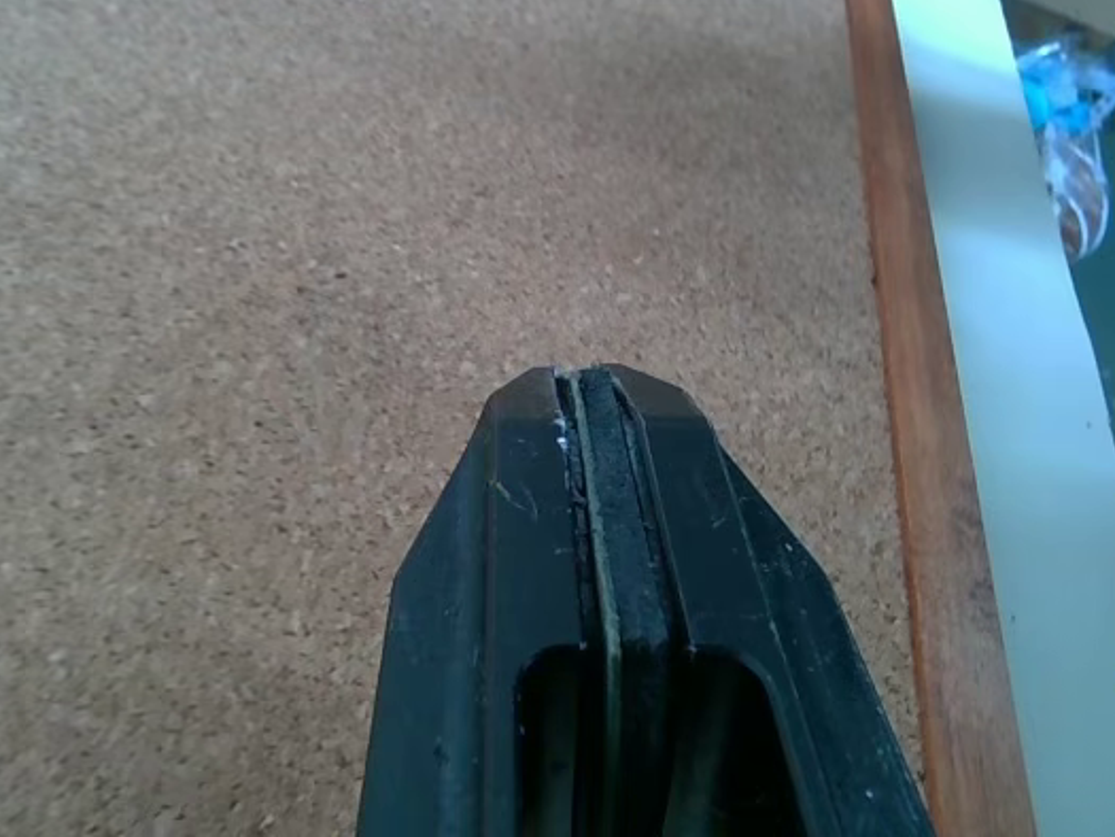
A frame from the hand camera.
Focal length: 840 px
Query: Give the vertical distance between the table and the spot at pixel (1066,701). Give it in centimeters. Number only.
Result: 0.0
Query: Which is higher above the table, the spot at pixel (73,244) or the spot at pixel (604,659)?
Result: spot at pixel (604,659)
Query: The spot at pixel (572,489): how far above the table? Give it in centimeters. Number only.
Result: 9.0
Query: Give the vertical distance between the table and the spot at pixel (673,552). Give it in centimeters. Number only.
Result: 9.4
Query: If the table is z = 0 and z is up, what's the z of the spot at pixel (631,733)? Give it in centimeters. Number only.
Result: 8.8
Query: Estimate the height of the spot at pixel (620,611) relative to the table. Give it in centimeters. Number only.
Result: 9.3
